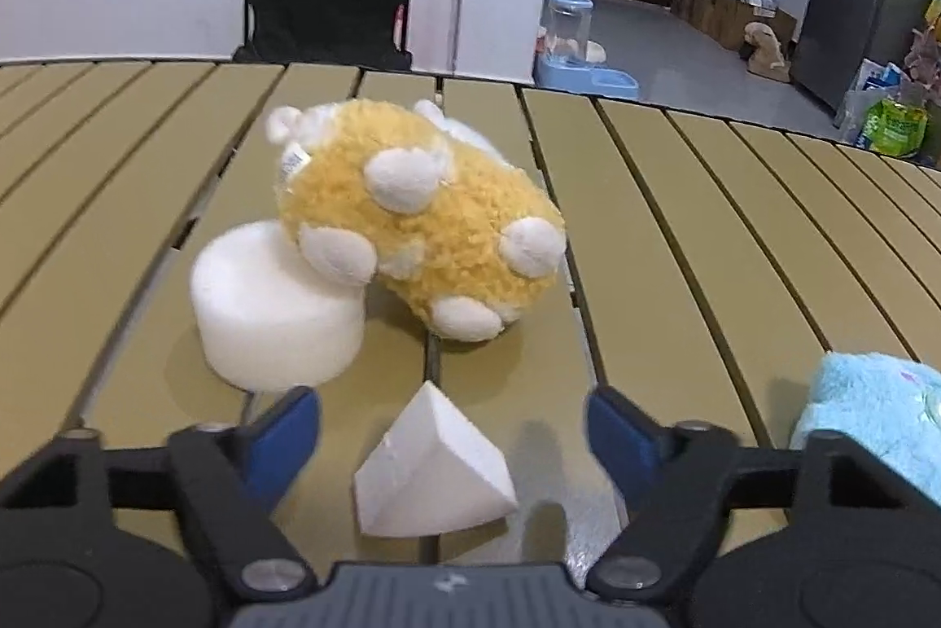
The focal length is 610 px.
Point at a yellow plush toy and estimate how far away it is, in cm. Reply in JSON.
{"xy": [409, 199], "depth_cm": 17.2}
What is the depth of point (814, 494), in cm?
7.3
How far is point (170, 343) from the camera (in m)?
0.20
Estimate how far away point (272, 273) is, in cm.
19.1
